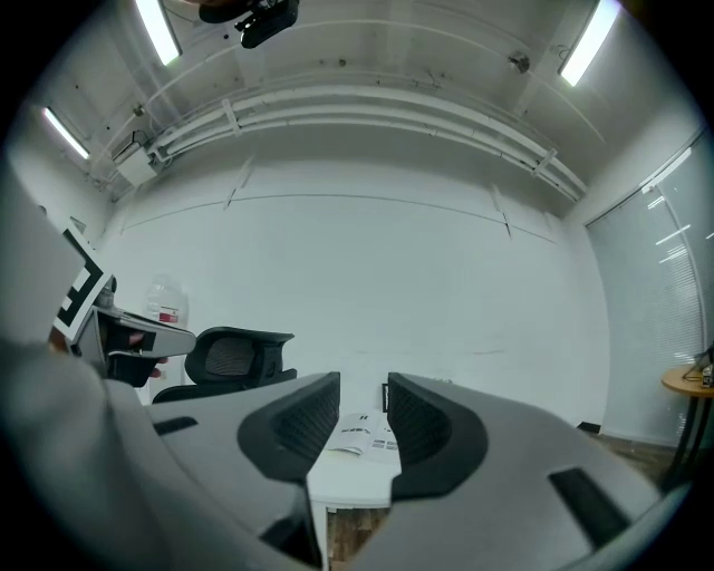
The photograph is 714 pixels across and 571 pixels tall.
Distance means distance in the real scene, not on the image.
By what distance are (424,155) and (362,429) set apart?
2.274 metres

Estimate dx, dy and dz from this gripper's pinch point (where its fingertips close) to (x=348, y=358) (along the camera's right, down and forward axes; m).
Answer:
(-0.051, 0.339, 0.790)

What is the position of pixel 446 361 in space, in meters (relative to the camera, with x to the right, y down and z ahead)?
(0.524, 0.442, 0.897)

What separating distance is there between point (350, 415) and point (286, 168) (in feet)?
6.409

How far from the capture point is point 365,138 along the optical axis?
1.513 m

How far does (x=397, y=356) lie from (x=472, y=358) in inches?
19.67

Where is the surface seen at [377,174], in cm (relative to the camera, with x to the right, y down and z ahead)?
(16.4, -100.4, 132.2)

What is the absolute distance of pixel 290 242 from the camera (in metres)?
1.093

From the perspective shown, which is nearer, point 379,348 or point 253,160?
point 379,348

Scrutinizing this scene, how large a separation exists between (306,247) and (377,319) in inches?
26.03

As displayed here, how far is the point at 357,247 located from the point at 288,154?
4.485 ft

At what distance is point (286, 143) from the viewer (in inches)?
58.10

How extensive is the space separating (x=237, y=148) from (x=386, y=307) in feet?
8.454

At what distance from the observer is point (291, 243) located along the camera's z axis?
109.0 centimetres

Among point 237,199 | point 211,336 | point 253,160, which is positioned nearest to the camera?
point 211,336

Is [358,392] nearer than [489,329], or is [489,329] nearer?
[358,392]

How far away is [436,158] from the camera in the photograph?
4.789 ft

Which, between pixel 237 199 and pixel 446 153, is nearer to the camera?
pixel 237 199

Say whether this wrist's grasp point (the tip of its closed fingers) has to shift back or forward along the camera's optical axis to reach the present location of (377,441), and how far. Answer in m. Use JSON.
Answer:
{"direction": "forward", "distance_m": 0.394}

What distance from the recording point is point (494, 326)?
0.964 m

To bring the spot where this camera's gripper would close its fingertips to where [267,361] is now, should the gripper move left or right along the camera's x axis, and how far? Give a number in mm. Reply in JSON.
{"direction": "left", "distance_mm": 242}

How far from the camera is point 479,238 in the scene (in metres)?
1.163

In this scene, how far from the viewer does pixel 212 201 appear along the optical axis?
3.983ft

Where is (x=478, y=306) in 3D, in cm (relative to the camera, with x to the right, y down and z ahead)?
(80.5, 12.2, 100.2)

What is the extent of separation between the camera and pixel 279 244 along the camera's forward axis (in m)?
1.086

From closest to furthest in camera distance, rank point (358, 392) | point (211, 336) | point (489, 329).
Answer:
1. point (211, 336)
2. point (358, 392)
3. point (489, 329)

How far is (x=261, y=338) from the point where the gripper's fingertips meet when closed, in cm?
41.0
